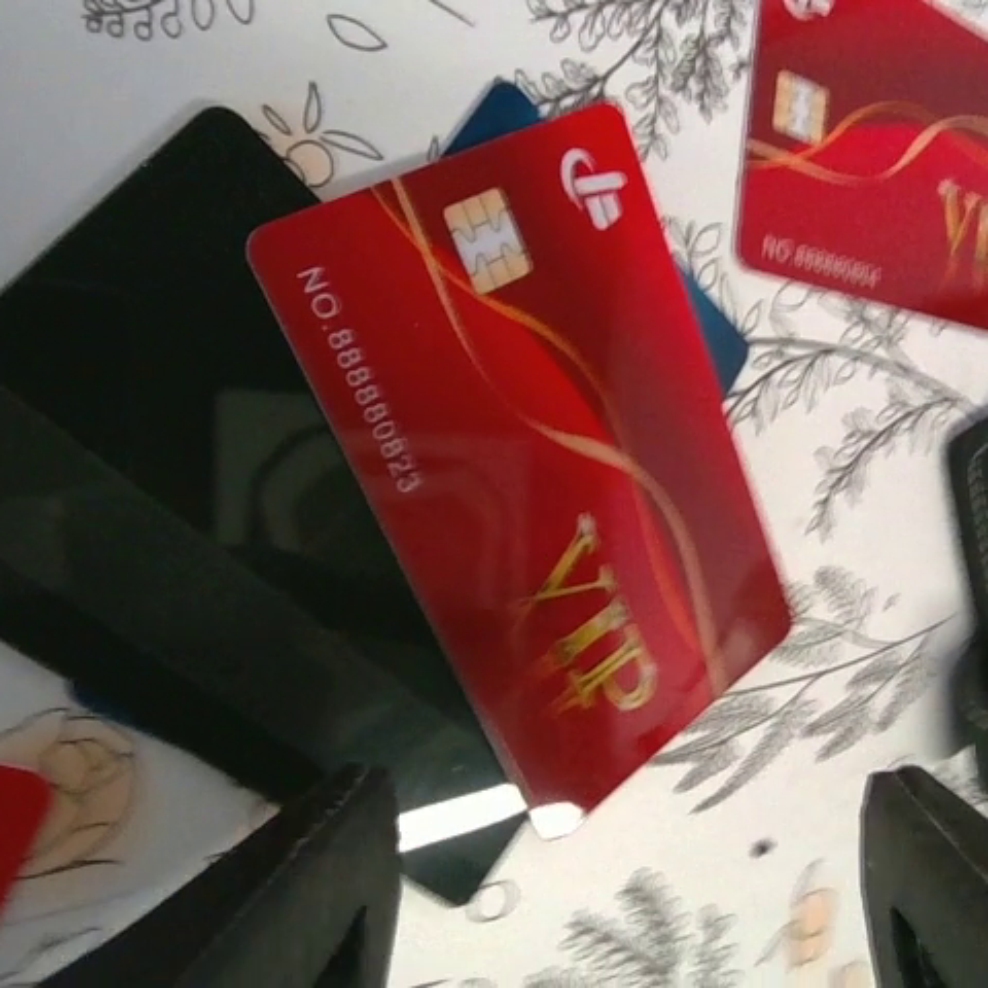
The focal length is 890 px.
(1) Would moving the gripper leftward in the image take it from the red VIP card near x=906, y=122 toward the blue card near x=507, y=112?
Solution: Yes.
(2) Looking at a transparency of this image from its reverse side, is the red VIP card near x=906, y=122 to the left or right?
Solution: Left.
